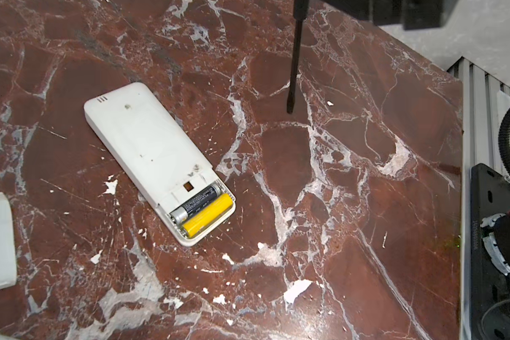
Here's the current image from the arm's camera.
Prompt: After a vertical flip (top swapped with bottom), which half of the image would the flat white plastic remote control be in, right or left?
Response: Left.

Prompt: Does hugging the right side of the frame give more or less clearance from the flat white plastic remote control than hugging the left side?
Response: More.

